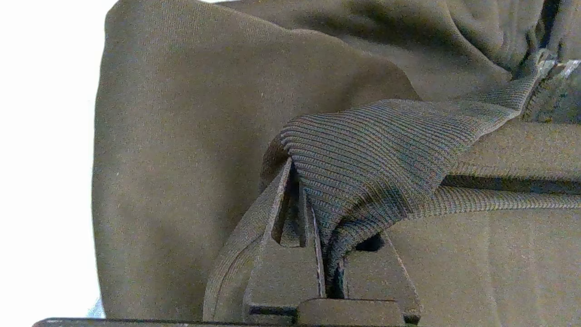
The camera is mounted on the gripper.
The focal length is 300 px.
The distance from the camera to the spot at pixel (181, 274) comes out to 158 mm.
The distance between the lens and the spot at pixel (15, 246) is 171 mm.
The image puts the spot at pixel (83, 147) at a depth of 181 mm.
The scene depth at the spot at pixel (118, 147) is 155 mm.
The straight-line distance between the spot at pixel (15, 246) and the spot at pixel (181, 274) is 104 mm.
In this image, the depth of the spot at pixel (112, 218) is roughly 150 mm.
